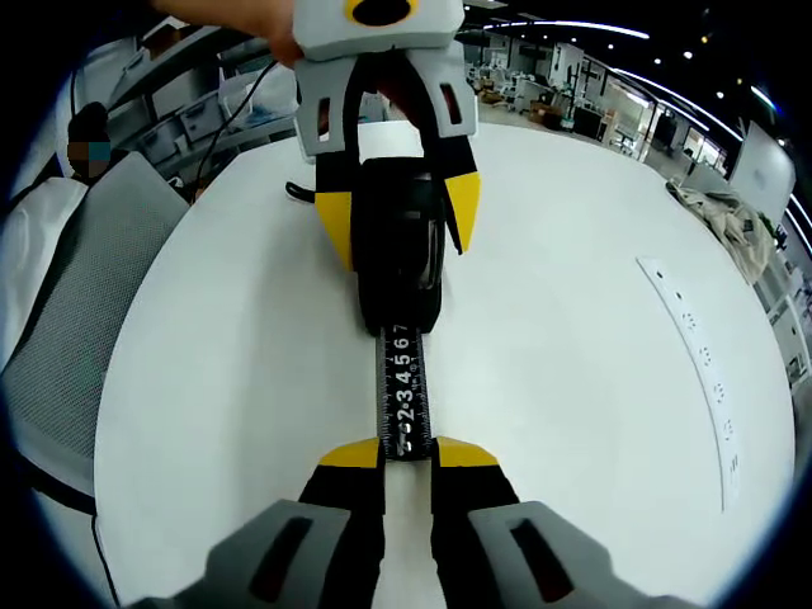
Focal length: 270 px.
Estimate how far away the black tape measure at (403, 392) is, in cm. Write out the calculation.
Actual size: about 2.3 cm
Edges: (380, 393), (427, 392)
Apparent size = sqrt((427 - 380)^2 + (393 - 392)^2) = 47 px
Distance = focal length * actual size / apparent size = 270 * 2.3 / 47 = 13.2 cm
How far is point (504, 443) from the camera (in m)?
0.123
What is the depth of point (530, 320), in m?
0.168
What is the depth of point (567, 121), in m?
2.947
